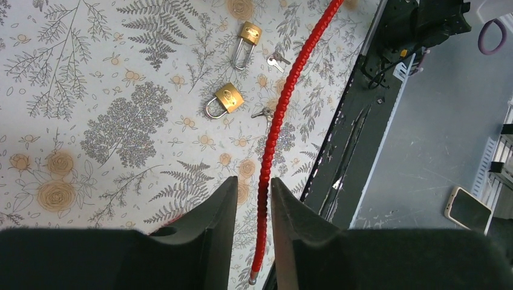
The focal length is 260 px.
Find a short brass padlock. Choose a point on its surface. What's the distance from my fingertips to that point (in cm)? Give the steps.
Where the fingertips would meet: at (253, 180), depth: about 14.9 cm
Short brass padlock: at (228, 96), depth: about 39.0 cm
Forward = object depth - fingertip depth = 39.0 - 14.9 = 24.1 cm
Right of the fingertips: about -4.1 cm
Down from the fingertips: about -9.6 cm
Straight-line distance = sqrt(forward^2 + right^2 + down^2) = sqrt(24.1^2 + (-4.1)^2 + (-9.6)^2) = 26.3 cm
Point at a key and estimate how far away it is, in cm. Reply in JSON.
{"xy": [271, 60], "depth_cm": 42.6}
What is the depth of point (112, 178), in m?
0.346
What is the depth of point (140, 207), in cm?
36.1
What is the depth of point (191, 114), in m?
0.381
